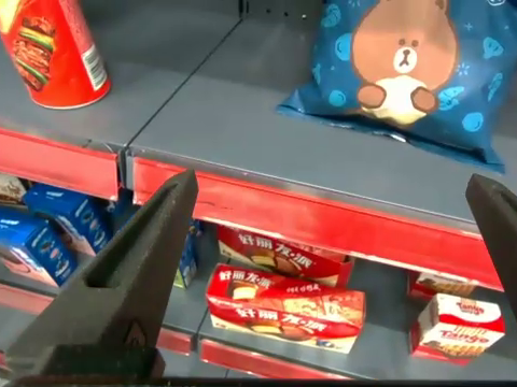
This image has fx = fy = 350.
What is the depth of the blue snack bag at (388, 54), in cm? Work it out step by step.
Actual size ≈ 14.5 cm
Edges: (317, 38), (508, 82)
Size in the image = √((508 − 317)² + (82 − 38)²) = 196 px
Distance = focal length × actual size / size in the image = 350 × 14.5 / 196 = 25.9 cm
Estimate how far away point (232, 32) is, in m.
0.402
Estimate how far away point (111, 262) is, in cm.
8.1
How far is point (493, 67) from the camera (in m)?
0.249
